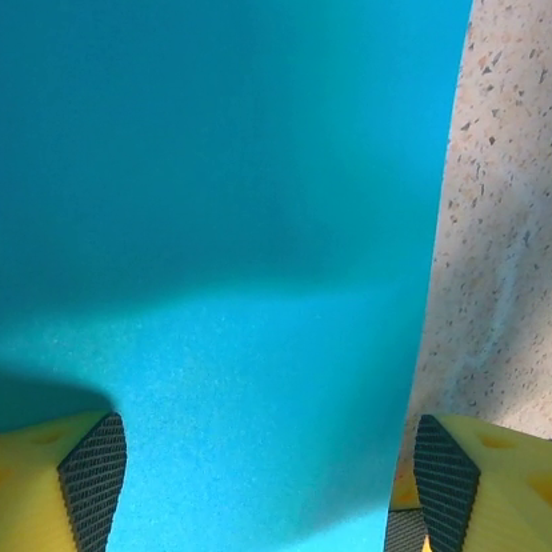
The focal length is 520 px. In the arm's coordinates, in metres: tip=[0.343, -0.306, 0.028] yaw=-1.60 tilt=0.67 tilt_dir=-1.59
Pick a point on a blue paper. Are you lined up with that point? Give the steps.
Blue paper: pixel (190, 119)
Where the gripper would land if lowered straight down: (223, 392)
Gap right in the picture ≈ -0.003 m
Gap up in the picture ≈ 0.054 m
Picture right, in the arm's axes = (cos(yaw), sin(yaw)) = (cos(-1.60), sin(-1.60)) = (-0.029, -1.000)
Picture up, in the arm's axes = (-sin(yaw), cos(yaw)) = (1.000, -0.029)
Move = gap right × picture right + gap up × picture up = -0.003 × (-0.029, -1.000) + 0.054 × (1.000, -0.029) = (0.054, 0.001) m
Target = tip + move = (0.343, -0.306) + (0.054, 0.001) = (0.397, -0.305) m
Distance to move = √(0.054² + 0.001²) = 0.054 m
Lined up (within 0.02 m)? 0.054 ≥ 0.02, so no
